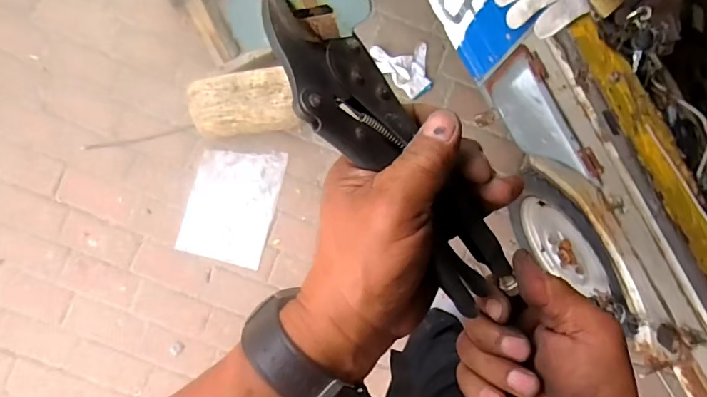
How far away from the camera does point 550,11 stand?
0.611m

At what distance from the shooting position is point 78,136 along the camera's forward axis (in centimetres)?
121.4

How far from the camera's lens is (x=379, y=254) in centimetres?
21.2

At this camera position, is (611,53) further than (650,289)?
No

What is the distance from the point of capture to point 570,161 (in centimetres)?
75.3

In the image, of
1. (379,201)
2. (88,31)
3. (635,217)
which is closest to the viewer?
(379,201)

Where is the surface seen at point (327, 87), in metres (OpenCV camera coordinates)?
(-0.013, -0.056, 0.234)

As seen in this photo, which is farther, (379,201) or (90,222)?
(90,222)

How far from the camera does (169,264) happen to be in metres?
1.220

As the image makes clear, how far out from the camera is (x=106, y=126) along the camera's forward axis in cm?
121.2

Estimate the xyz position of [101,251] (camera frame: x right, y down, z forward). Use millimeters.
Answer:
(-650, 139, 1215)

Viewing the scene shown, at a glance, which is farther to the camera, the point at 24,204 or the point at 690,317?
the point at 24,204

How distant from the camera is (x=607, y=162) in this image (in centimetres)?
67.2

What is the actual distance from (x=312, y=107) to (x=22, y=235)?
130.0 centimetres

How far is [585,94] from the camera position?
633 mm

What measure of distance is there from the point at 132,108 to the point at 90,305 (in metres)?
0.525

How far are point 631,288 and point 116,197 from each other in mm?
1194

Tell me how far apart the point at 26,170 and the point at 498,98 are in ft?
3.844

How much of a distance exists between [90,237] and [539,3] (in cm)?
116.3

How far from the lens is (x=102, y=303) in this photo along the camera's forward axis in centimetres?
122.7

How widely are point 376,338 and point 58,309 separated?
128.4 centimetres

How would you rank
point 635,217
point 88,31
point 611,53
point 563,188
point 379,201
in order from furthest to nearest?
point 88,31, point 563,188, point 635,217, point 611,53, point 379,201

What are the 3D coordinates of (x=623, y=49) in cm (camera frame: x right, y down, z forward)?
(36.2, -20.0, 60.6)
